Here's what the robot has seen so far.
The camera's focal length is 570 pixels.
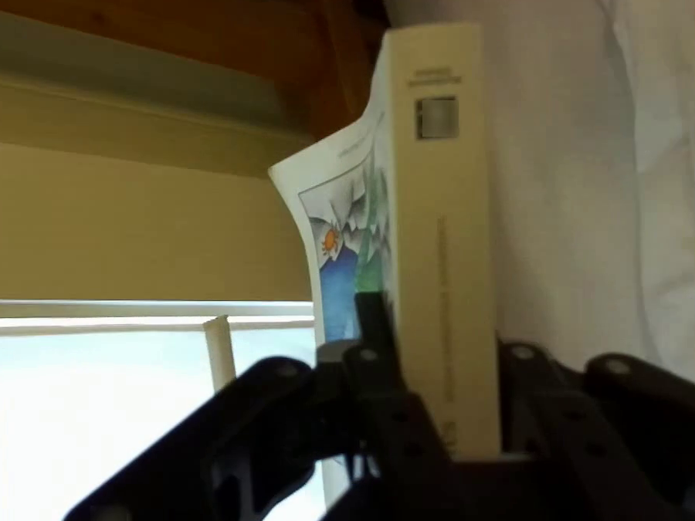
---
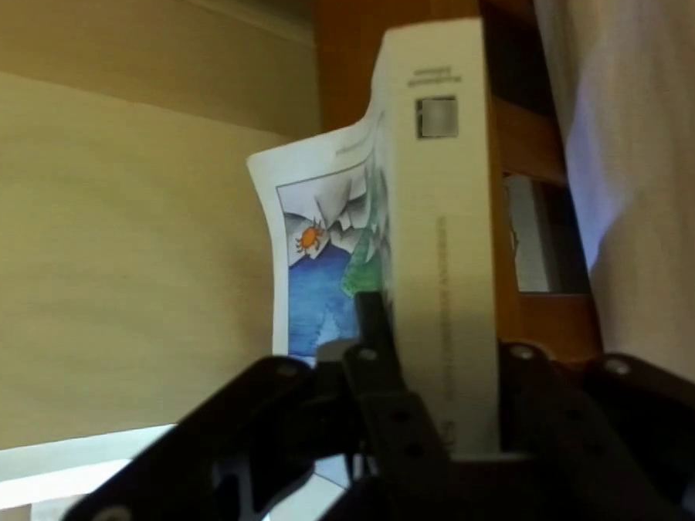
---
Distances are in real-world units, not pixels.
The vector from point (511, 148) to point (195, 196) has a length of 15.6cm.
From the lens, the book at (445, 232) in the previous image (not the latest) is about 12.0cm away.
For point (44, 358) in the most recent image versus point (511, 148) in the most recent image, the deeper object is point (511, 148) in the most recent image.
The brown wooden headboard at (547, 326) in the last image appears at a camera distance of 28.2cm.
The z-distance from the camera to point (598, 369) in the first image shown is 12.3cm.
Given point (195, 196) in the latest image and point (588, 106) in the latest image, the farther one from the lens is point (588, 106) in the latest image.
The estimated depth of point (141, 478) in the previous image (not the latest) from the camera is 8.7cm.
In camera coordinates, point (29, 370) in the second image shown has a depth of 19.9cm.
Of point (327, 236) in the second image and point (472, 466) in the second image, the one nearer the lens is point (472, 466) in the second image.
